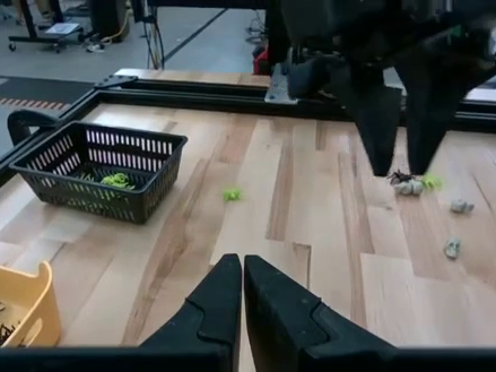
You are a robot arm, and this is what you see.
Does the black basket at (90, 152) measure narrower than 23 cm? Answer yes or no.
Yes

Across the image, toward the black basket at (90, 152), which way does the small yellow-green plastic spider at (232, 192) need to go? Left or right?
left

